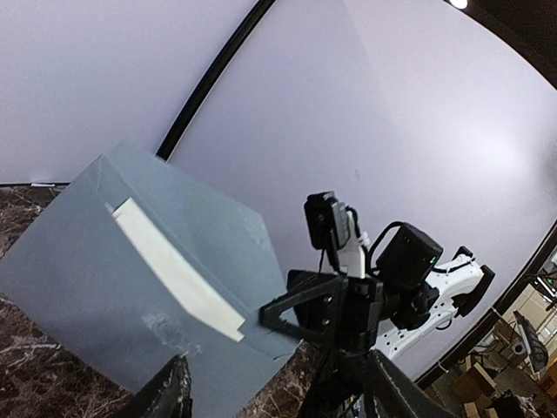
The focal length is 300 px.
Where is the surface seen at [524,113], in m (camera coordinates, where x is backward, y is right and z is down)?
(-0.534, 0.635, -0.242)

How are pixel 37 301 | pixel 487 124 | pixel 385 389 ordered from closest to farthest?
1. pixel 385 389
2. pixel 37 301
3. pixel 487 124

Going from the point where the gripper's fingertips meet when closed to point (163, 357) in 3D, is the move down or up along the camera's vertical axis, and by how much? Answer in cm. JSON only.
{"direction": "down", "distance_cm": 4.4}

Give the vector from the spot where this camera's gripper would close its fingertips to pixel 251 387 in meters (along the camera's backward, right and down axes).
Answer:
(-0.122, -0.019, 0.091)

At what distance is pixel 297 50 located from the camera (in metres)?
0.735

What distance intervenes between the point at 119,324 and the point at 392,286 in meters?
0.278

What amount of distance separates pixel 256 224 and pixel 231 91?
27.29 inches

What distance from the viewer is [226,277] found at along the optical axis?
8.04 inches

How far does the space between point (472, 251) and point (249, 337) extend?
0.642m

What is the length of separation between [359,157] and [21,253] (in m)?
0.692

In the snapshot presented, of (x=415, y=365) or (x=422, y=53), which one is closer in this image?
(x=422, y=53)

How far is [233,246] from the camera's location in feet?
0.691

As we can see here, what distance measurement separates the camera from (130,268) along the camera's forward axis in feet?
0.538

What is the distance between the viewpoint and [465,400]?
2435 millimetres

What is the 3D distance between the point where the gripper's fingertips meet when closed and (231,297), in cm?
11.7

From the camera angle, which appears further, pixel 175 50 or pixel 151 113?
pixel 151 113

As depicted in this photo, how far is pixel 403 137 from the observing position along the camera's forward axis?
65.8 cm

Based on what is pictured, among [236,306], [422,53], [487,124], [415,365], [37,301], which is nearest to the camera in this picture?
[37,301]

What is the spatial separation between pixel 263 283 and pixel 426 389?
0.764 metres

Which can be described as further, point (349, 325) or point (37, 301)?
point (349, 325)

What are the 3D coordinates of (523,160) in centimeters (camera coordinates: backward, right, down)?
(-54.6, 62.2, -12.2)

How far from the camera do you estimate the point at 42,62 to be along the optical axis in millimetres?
390

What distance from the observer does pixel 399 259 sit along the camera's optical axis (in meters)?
0.307

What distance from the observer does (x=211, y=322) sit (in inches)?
7.61

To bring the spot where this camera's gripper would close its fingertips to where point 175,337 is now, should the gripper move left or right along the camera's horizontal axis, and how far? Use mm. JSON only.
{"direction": "left", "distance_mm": 66}

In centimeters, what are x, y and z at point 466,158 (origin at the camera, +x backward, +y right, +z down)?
(-60.4, 46.9, -12.5)

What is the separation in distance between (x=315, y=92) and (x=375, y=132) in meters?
0.187
